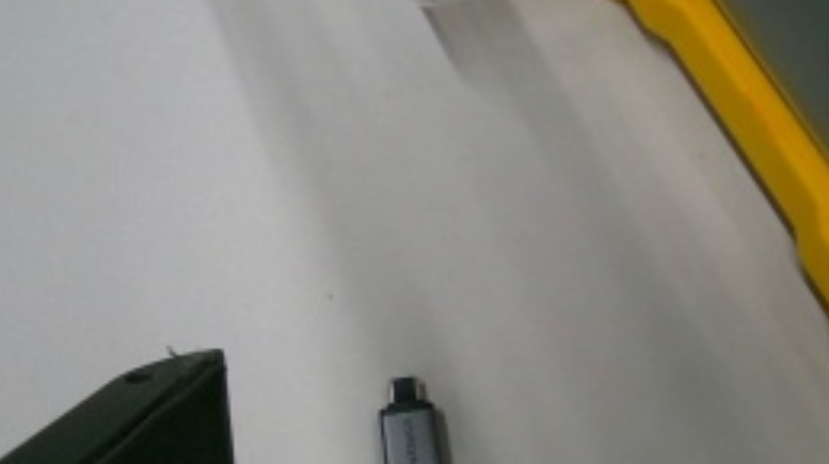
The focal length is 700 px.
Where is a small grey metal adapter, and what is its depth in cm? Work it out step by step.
Position in the image: (411, 433)
Opposite edges: (383, 431), (443, 425)
Span in the image = sqrt((443 - 383)**2 + (431 - 425)**2) = 60 px
Physical span ~ 1.5 cm
Distance from the camera = focal length * physical span / span in the image = 700 * 1.5 / 60 = 17.5 cm
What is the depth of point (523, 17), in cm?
24.3
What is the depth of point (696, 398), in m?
0.193
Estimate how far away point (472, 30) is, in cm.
23.9
